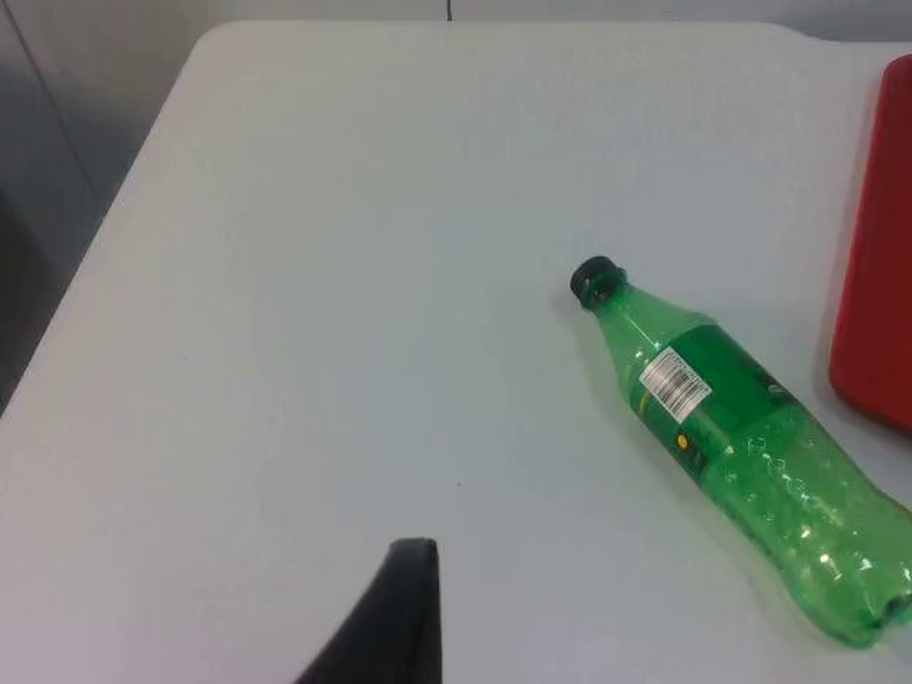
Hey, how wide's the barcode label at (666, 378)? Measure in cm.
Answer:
Around 2.1 cm.
